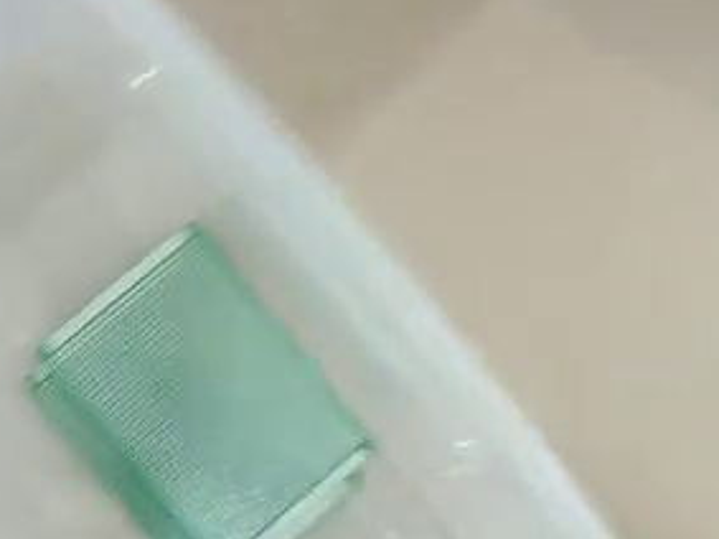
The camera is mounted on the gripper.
Depth of the surface at (118, 387) from the viewer? (Unit: m)
=> Approximately 0.349 metres.
Taking depth into account, what's the distance between the surface at (207, 255) and the surface at (118, 387)? (Unit: m)
=> Approximately 0.063 metres.
How much distance separates the camera from the surface at (671, 146)? (Unit: m)
=> Approximately 0.412 metres.
For this image, determine the depth of the surface at (557, 408). (Unit: m)
=> Approximately 0.387 metres.
